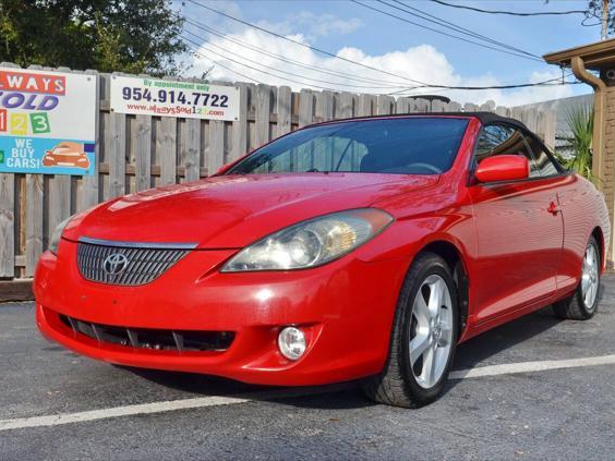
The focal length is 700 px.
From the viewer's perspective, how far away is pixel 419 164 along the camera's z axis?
3.65 meters

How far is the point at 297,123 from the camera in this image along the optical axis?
7.78 m

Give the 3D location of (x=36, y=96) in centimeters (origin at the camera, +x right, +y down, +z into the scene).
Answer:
(-256, -127, 655)

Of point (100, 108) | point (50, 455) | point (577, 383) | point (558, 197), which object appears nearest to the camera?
point (50, 455)

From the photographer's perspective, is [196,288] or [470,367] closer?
[196,288]

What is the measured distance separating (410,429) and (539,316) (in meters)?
3.08

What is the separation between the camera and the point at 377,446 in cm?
262

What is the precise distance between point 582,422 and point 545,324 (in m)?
2.30

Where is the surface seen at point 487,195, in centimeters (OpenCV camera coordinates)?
(96, -18, 369)

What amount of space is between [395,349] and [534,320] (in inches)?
113

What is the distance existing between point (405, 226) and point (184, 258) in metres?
0.94

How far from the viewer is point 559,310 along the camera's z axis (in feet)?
17.6

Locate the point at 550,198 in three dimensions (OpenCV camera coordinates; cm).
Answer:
(156, -20, 447)

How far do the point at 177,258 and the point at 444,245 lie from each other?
1.27m

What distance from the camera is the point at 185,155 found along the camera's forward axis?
23.8 feet

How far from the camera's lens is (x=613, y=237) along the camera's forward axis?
9.52 metres

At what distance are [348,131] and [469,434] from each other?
81.4 inches

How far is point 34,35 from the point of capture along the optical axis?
20259 millimetres

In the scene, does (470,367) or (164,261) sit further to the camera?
(470,367)

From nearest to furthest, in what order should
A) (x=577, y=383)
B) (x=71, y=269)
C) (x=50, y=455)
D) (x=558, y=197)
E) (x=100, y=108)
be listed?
(x=50, y=455) → (x=71, y=269) → (x=577, y=383) → (x=558, y=197) → (x=100, y=108)

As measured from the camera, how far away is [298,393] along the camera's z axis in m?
3.25

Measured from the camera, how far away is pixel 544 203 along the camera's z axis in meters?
4.37

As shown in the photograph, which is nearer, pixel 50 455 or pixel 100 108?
pixel 50 455
